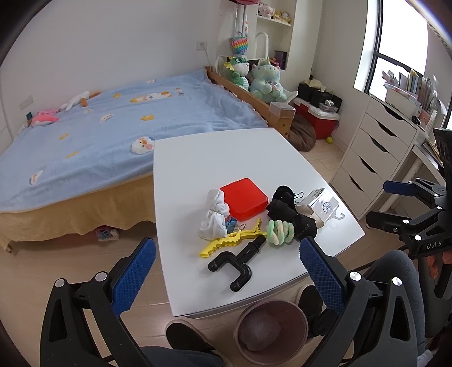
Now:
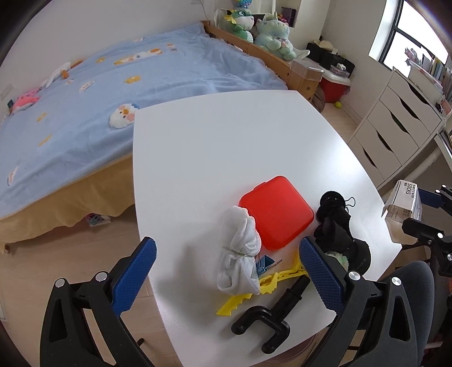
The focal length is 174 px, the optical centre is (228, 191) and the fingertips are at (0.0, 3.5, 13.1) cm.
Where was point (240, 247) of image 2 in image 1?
[214, 205]
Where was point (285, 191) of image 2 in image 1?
[248, 186]
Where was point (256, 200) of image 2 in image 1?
[227, 190]
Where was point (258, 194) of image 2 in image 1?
[230, 187]
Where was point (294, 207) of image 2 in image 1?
[253, 194]
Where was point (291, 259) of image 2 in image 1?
[252, 225]
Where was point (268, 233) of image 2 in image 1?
[234, 208]
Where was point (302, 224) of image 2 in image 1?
[259, 203]
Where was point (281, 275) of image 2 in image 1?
[244, 232]
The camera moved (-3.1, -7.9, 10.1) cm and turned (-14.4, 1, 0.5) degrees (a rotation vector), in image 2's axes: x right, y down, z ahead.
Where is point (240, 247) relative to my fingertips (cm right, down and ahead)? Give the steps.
Same point in image 1: (214, 205)
Lens distortion: small
Corrected for the turn = (214, 205) rotated by (14.4, -1, -0.5) degrees = (211, 161)
Shift in y = 161 - 247 = -86 px
Pixels from centre = 161 - 191 = -30 px
Depth = (focal length · move down - pixels from centre · move ahead) / shift = (174 · (-7.9) - (-30) · 10.1) / (-86) = (-1374.6 - (-303)) / (-86) = -1071.6 / (-86) = 12.5 cm
Right of the camera ≈ 0.9 cm
Down from the camera ≈ 4.2 cm
From the fingertips = (right, down, depth) - fingertips = (0.9, 4.2, 12.5) - (0.0, 3.5, 13.1) = (0.9, 0.7, -0.6) cm
If I closed now, would that point be between the fingertips? yes
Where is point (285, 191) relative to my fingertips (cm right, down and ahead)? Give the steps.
Same point in image 1: (248, 186)
Lens distortion: small
Corrected for the turn = (248, 186) rotated by (14.4, -1, -0.5) degrees = (245, 141)
Shift in y = 141 - 191 = -50 px
Pixels from centre = 141 - 191 = -50 px
Depth = (focal length · move down - pixels from centre · move ahead) / shift = (174 · (-7.9) - (-50) · 10.1) / (-50) = (-1374.6 - (-505)) / (-50) = -869.6 / (-50) = 17.4 cm
Right of the camera ≈ 5.9 cm
Down from the camera ≈ 0.0 cm
From the fingertips = (right, down, depth) - fingertips = (5.9, 0.0, 17.4) - (0.0, 3.5, 13.1) = (5.9, -3.5, 4.3) cm
If I closed now, would that point be between the fingertips? no
